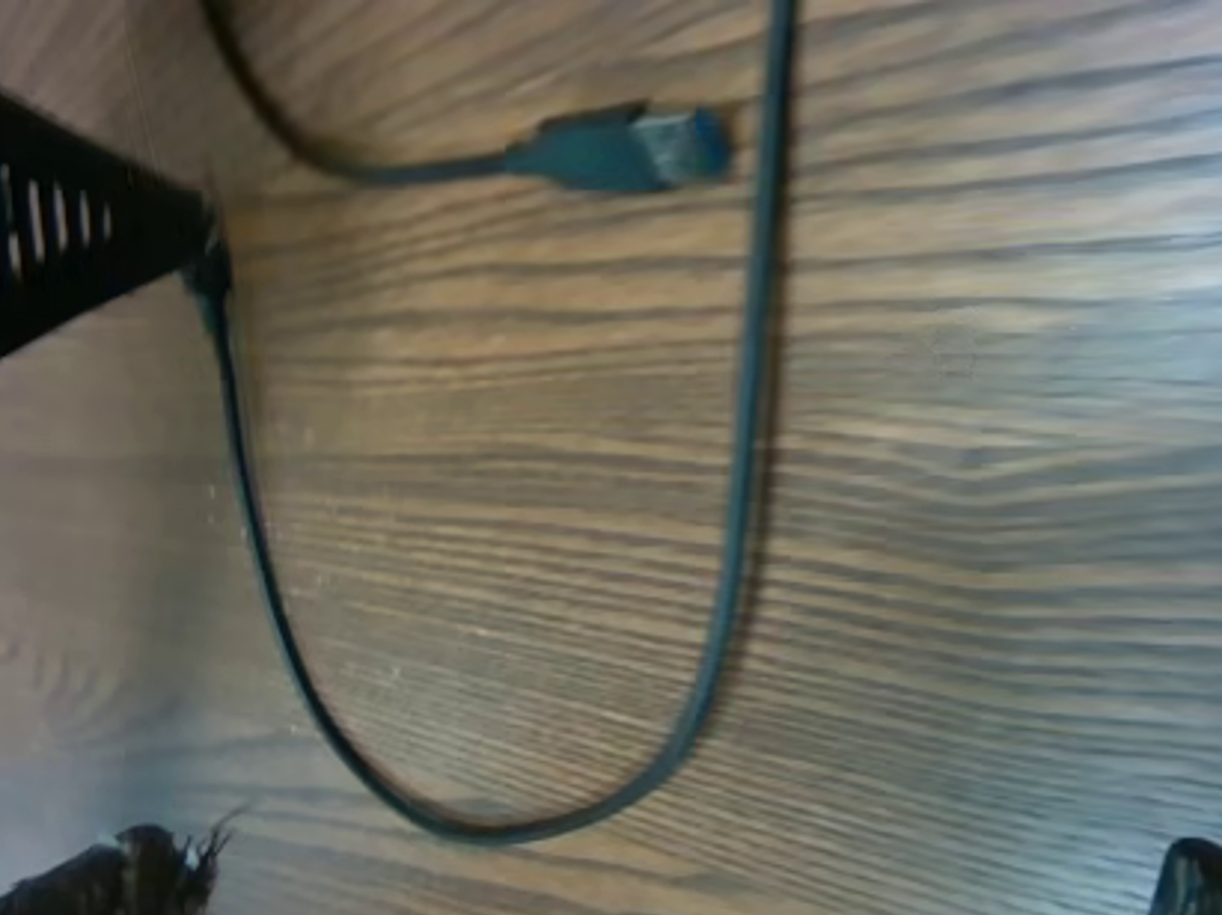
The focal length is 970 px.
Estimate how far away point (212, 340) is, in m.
0.288
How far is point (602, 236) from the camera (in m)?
0.187
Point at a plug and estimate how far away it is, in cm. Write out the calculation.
Location: (613, 150)
Edge pixels: (618, 108), (618, 191)
Span in pixels = 191 − 108 = 83 px
Physical span ≈ 1.5 cm
Depth = focal length × physical span ÷ span in pixels = 970 × 1.5 ÷ 83 = 17.5 cm
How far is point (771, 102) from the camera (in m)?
0.158
